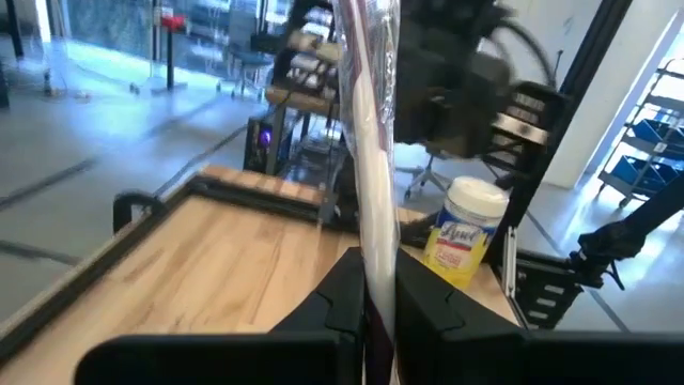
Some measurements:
Quick one: pixel column 279, row 110 nearer the lens than pixel column 243, row 175? Answer: no
Which is farther away in this picture, pixel column 191, row 18 or pixel column 297, row 149? Answer: pixel column 191, row 18
Depth reading at pixel column 552, row 180? Roughly is fine. Answer: 4.5 meters
distance from camera to pixel column 20, row 285? Roughly is fine. Answer: 1.5 meters
I need to know: is pixel column 86, row 118 over 5 meters from the camera? Answer: no
